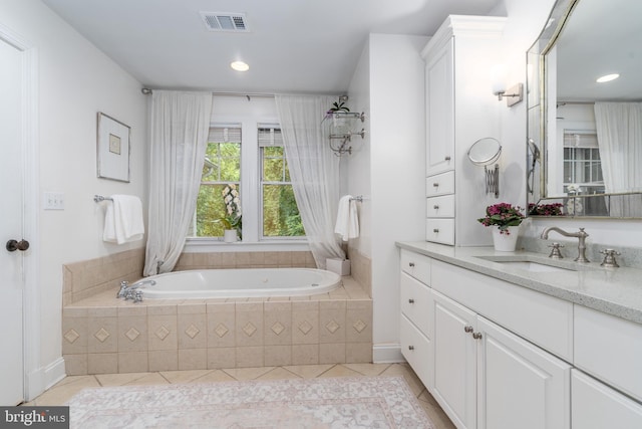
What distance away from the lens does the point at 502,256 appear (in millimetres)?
1477

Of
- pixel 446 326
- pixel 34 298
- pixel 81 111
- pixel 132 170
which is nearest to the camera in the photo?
pixel 446 326

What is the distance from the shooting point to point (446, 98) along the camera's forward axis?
189cm

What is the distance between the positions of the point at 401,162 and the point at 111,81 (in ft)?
8.26

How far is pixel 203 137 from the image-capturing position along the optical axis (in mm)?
3002

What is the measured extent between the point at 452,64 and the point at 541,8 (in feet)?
1.54

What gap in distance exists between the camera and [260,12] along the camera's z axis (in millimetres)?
1888

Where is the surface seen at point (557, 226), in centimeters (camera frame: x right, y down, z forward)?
(117, 6, 144)

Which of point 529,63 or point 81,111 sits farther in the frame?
point 81,111

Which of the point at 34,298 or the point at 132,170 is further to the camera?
the point at 132,170

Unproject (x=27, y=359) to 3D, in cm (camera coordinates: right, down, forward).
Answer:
(-172, 85, 171)

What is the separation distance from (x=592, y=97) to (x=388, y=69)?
1.24 metres

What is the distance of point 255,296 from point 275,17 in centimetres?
195

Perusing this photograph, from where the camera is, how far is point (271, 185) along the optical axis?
3.24m

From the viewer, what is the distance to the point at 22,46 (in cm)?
167

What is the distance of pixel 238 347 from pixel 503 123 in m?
2.33

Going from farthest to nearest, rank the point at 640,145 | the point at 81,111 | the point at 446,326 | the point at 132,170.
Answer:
the point at 132,170, the point at 81,111, the point at 446,326, the point at 640,145

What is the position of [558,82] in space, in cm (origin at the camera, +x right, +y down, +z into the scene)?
(116, -64, 142)

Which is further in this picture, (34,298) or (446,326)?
(34,298)

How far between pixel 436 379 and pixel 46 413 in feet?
6.85

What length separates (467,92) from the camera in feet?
6.04

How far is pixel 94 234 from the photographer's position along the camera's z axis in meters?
2.28

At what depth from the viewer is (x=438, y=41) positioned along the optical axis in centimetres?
193
